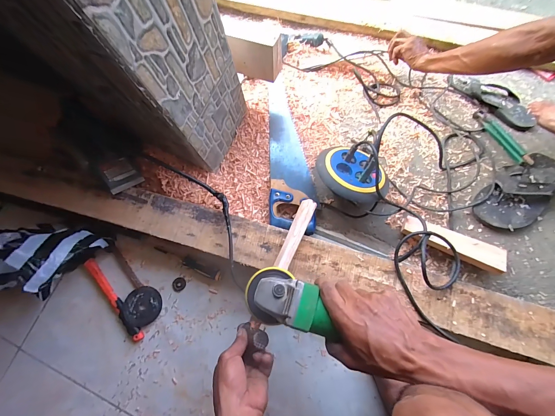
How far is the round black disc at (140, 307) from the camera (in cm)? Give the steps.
Endpoints: (127, 317), (159, 293)
Actual size ≈ 9.1 cm
Size in the image = √((159 - 127)² + (317 - 293)²) = 40 px
Focal length ≈ 260 px
Distance = focal length × actual size / size in the image = 260 × 9.1 / 40 = 59.1 cm
